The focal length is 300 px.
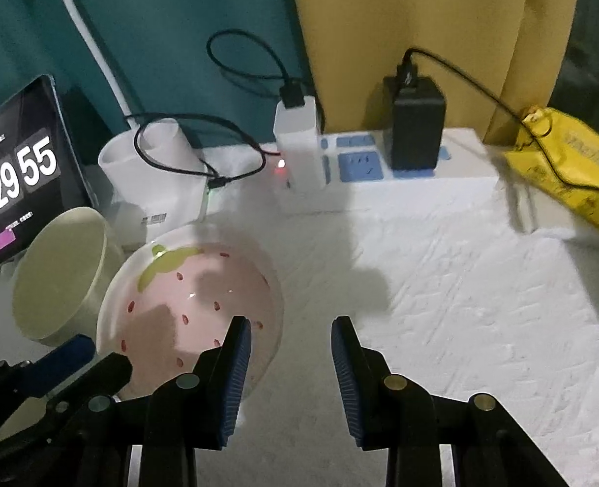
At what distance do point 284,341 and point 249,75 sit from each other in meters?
0.227

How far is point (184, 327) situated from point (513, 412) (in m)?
0.237

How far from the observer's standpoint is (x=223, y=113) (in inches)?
10.64

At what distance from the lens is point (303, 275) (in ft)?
0.711

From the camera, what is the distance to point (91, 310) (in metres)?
0.163

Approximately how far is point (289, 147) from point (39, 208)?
0.299m

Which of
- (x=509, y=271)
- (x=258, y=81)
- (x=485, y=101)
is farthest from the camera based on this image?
(x=258, y=81)

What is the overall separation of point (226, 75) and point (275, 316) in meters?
0.216

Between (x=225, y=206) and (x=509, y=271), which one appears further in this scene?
(x=225, y=206)

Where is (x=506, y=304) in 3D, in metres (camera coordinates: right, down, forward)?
(0.147, 0.043, 0.175)

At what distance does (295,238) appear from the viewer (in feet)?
0.769

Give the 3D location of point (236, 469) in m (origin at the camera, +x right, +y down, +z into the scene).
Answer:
(-0.038, 0.140, 0.148)

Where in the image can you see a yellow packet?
(575,174)

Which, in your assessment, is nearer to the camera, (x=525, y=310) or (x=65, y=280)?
(x=525, y=310)

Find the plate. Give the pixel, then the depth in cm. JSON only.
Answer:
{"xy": [187, 307], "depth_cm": 20.8}

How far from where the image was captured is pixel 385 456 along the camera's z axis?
141mm

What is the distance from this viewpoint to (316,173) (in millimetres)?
211

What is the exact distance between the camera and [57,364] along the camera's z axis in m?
0.120

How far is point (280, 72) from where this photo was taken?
0.805ft
